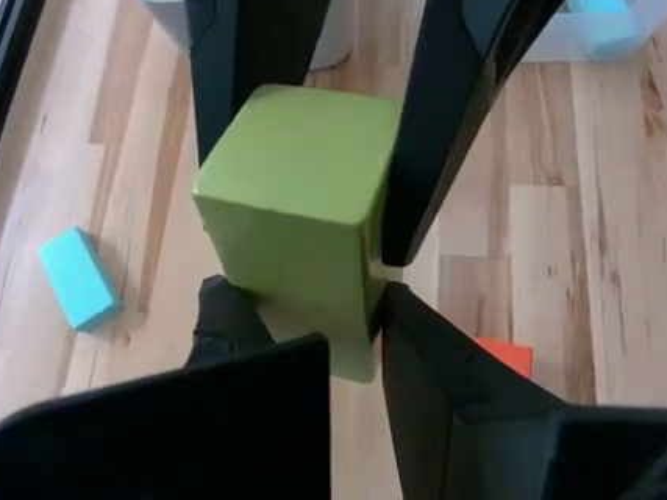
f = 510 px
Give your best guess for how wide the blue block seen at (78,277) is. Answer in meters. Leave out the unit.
0.033

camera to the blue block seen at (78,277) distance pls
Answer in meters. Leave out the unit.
0.309

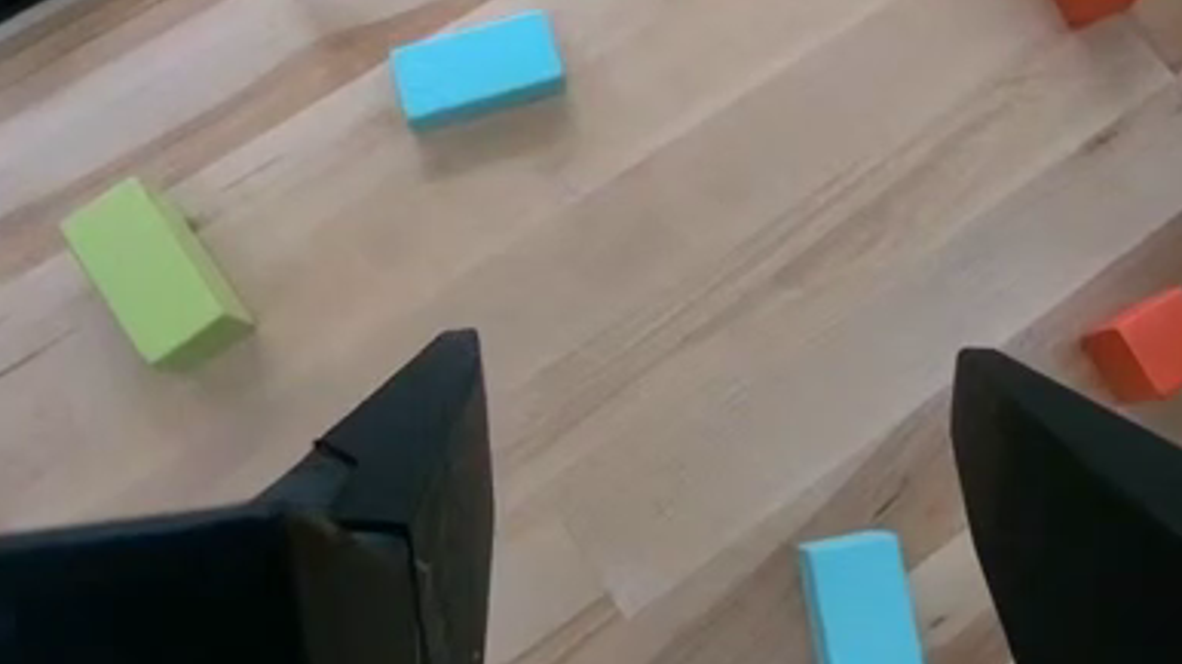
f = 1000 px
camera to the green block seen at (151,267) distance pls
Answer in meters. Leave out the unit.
0.329

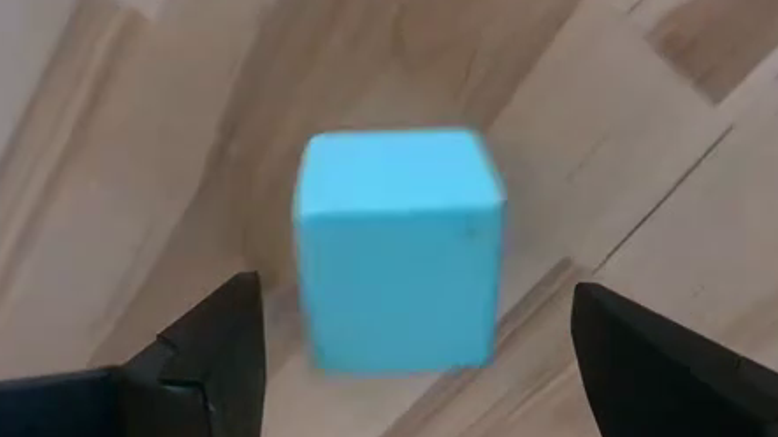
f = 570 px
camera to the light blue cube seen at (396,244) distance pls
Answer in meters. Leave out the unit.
0.080

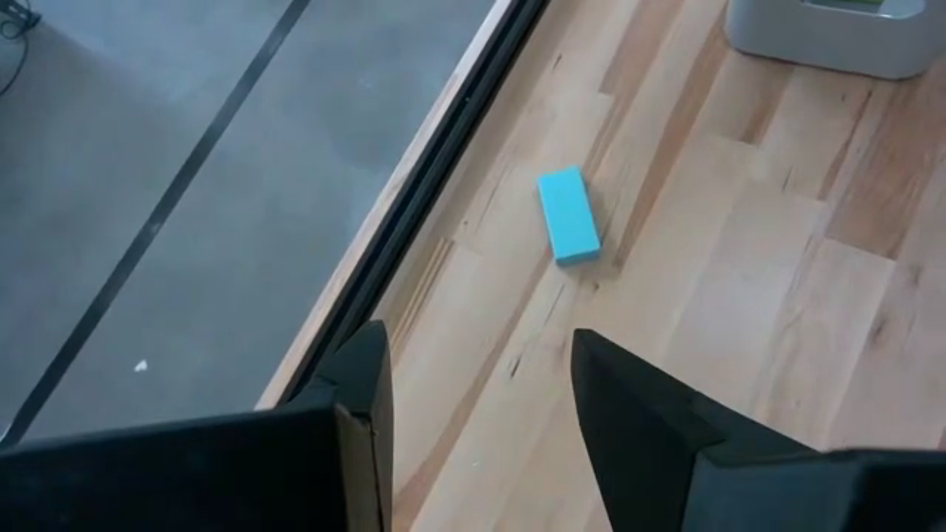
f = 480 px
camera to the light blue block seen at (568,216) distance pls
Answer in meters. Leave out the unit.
0.307

